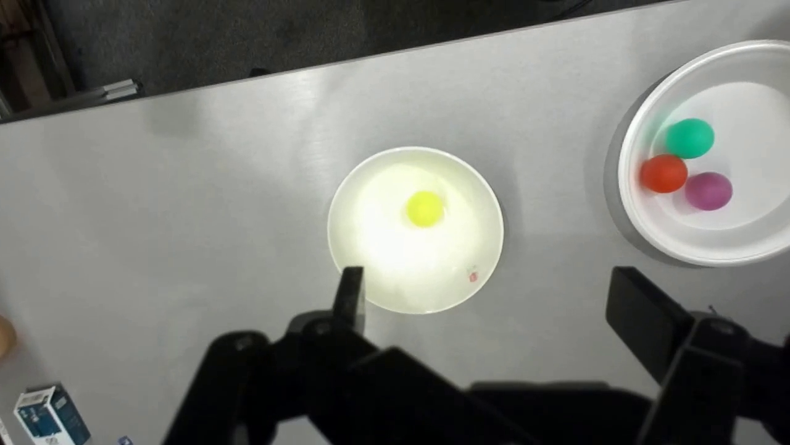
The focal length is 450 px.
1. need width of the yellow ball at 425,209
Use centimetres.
4.1 centimetres
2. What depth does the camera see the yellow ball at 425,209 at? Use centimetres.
48.4 centimetres
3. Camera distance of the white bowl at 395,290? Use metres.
0.500 metres
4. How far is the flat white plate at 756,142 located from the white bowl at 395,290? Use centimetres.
40.2 centimetres
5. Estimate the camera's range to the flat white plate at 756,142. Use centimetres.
46.3 centimetres
